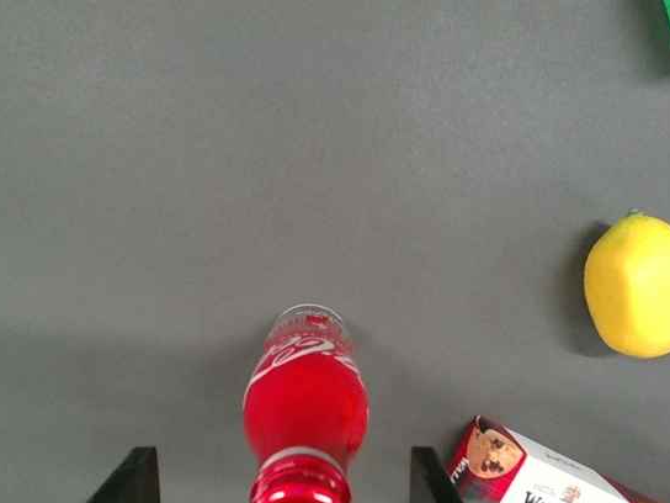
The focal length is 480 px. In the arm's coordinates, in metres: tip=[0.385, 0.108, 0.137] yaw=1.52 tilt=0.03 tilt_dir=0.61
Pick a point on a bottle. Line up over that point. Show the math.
Bottle: pixel (304, 425)
Where the gripper would land: (279, 459)
Gap right in the picture ≈ 0.009 m
Gap up in the picture ≈ 0.009 m
Picture right, in the arm's axes = (cos(yaw), sin(yaw)) = (cos(1.52), sin(1.52)) = (0.051, 0.999)
Picture up, in the arm's axes = (-sin(yaw), cos(yaw)) = (-0.999, 0.051)
Move = gap right × picture right + gap up × picture up = 0.009 × (0.051, 0.999) + 0.009 × (-0.999, 0.051) = (-0.009, 0.009) m
Target = tip + move = (0.385, 0.108) + (-0.009, 0.009) = (0.376, 0.117) m
Distance to move = √((-0.009)² + 0.009²) = 0.013 m
Lined up before moving (within 0.02 m)? 0.013 < 0.02, so yes
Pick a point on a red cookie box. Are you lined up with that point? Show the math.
Red cookie box: pixel (567, 501)
Where the gripper would land: (279, 459)
Gap right in the picture ≈ 0.164 m
Gap up in the picture ≈ -0.090 m
Picture right, in the arm's axes = (cos(yaw), sin(yaw)) = (cos(1.52), sin(1.52)) = (0.051, 0.999)
Picture up, in the arm's axes = (-sin(yaw), cos(yaw)) = (-0.999, 0.051)
Move = gap right × picture right + gap up × picture up = 0.164 × (0.051, 0.999) + (-0.090) × (-0.999, 0.051) = (0.098, 0.159) m
Target = tip + move = (0.385, 0.108) + (0.098, 0.159) = (0.483, 0.267) m
Distance to move = √(0.098² + 0.159²) = 0.187 m
Lined up (within 0.02 m)? 0.187 ≥ 0.02, so no
